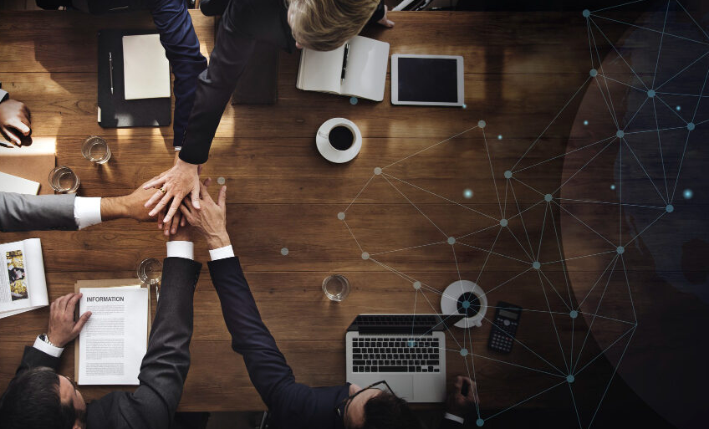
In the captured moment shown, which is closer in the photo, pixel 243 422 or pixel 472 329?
pixel 472 329

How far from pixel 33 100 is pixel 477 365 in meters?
1.75

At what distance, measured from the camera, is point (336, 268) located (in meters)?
1.47

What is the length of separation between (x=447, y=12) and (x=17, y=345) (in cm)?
182

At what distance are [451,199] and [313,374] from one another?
746mm

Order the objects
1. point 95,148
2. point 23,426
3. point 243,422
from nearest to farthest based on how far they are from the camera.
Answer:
point 23,426
point 95,148
point 243,422

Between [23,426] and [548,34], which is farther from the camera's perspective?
[548,34]

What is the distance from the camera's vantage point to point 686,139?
1.38m

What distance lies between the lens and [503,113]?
58.9 inches

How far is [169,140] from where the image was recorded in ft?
4.81

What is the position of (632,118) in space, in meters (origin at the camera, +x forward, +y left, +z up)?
(1.43, -0.92, 0.32)

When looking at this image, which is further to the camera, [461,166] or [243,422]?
[243,422]

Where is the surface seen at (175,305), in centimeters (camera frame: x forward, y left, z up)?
(130, 54, -27)

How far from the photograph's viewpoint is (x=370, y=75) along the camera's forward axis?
1.46 meters

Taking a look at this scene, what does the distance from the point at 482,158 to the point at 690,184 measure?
65 cm

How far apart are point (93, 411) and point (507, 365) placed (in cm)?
133

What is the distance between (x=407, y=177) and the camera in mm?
1485

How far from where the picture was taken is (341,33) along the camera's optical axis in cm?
118

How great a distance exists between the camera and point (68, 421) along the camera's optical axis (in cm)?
126

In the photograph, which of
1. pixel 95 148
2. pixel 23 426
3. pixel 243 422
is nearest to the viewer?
pixel 23 426

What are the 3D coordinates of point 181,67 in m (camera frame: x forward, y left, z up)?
(1.39, 0.56, 0.48)

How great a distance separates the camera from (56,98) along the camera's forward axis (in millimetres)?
1463

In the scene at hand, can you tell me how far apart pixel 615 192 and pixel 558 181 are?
18 cm
